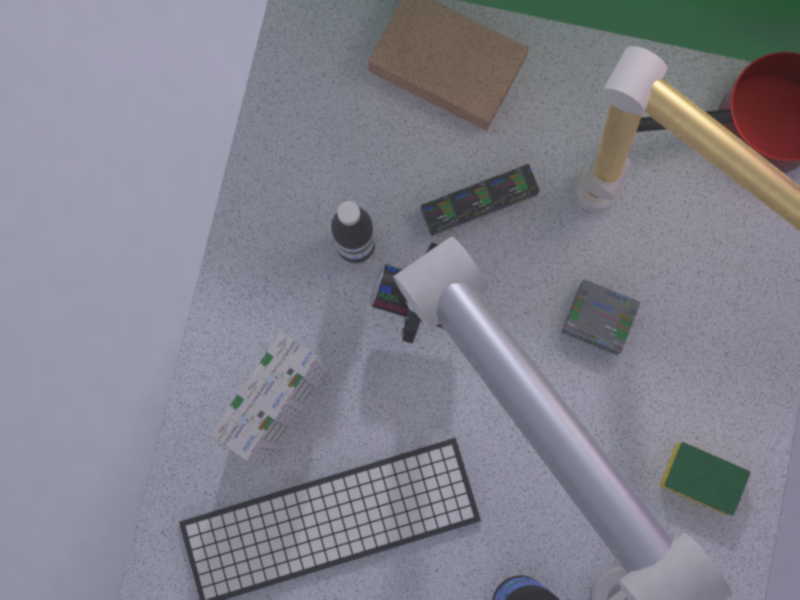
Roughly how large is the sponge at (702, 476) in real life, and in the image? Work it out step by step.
Actual size ~ 11.5 cm
Opposite edges: (668, 462), (741, 494)
Size in the image = sqrt((741 - 668)**2 + (494 - 462)**2) = 80 px
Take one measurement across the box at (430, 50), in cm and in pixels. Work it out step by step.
Actual size ~ 21.2 cm
Opposite edges: (386, 28), (508, 89)
Size in the image = sqrt((508 - 386)**2 + (89 - 28)**2) = 136 px
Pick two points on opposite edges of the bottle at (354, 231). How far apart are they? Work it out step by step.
Actual size ~ 5.7 cm
Opposite edges: (333, 236), (372, 228)
Size in the image = sqrt((372 - 333)**2 + (236 - 228)**2) = 40 px
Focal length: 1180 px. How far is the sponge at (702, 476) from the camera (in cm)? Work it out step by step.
Depth = focal length * actual size / size in the image = 1180 * 11.5 / 80 = 169.6 cm
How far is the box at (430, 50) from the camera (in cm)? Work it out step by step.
Depth = focal length * actual size / size in the image = 1180 * 21.2 / 136 = 183.9 cm
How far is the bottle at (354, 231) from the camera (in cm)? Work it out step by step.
Depth = focal length * actual size / size in the image = 1180 * 5.7 / 40 = 168.2 cm
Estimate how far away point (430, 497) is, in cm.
176.5
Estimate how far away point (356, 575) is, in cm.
176.6
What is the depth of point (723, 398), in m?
1.801
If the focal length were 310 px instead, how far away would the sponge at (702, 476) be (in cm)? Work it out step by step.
Depth = focal length * actual size / size in the image = 310 * 11.5 / 80 = 44.6 cm
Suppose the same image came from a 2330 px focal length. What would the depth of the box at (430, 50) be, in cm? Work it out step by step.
Depth = focal length * actual size / size in the image = 2330 * 21.2 / 136 = 363.2 cm
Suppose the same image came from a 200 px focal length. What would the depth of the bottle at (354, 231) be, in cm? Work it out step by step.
Depth = focal length * actual size / size in the image = 200 * 5.7 / 40 = 28.5 cm
